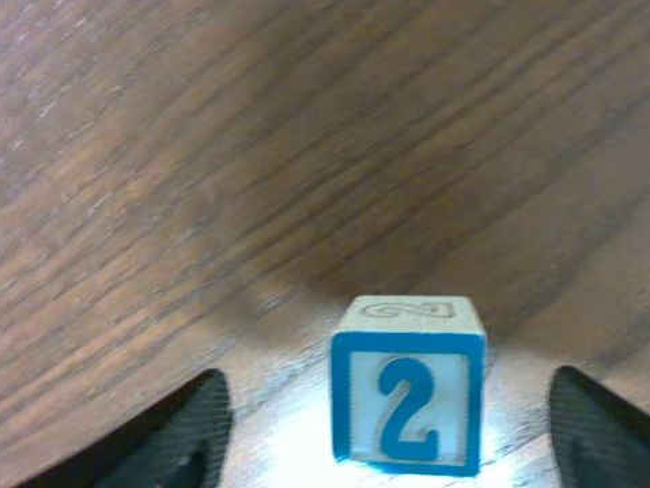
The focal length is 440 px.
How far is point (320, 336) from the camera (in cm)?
11.7
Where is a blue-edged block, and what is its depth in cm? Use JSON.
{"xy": [409, 343], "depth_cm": 8.3}
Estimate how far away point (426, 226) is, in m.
0.11
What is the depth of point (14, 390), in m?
0.13
